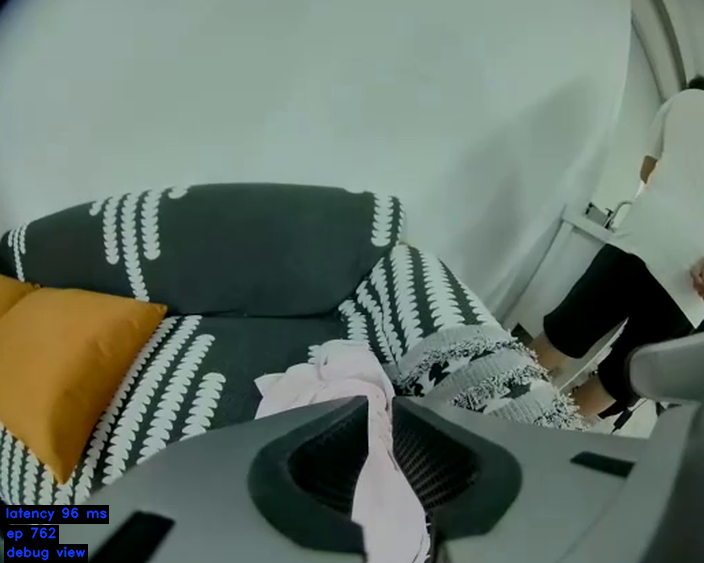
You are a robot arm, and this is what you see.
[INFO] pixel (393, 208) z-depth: 48 cm.
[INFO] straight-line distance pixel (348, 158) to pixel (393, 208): 16 cm.
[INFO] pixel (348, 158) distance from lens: 45 cm.
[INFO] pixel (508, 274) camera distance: 77 cm.
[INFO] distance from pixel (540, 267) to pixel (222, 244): 122 cm.
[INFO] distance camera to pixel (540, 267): 76 cm.
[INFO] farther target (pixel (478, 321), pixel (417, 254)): Pixel (417, 254).
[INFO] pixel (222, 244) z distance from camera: 41 cm.
